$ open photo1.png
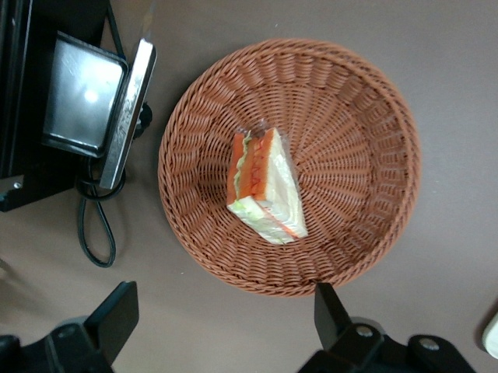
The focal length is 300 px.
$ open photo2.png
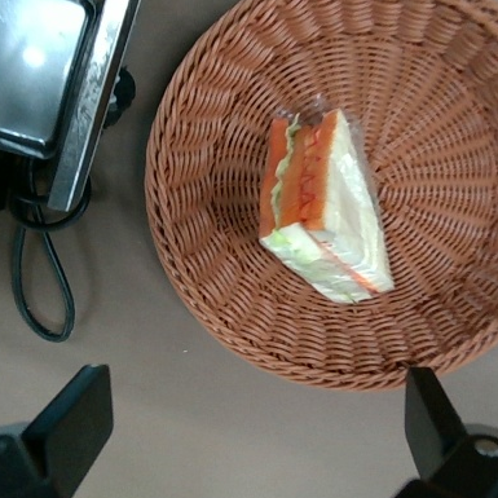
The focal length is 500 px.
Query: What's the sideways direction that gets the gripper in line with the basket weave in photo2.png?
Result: right
